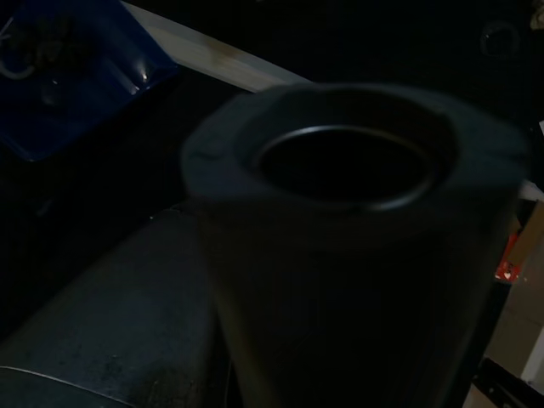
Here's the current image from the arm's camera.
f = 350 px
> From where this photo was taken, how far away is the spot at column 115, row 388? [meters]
about 0.10 meters
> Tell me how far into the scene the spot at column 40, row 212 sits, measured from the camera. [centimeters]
about 45 centimeters
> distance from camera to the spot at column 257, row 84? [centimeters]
about 47 centimeters
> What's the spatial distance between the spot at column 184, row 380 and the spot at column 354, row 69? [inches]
about 18 inches
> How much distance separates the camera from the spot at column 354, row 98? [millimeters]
about 116 millimeters
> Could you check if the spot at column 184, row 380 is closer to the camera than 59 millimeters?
no
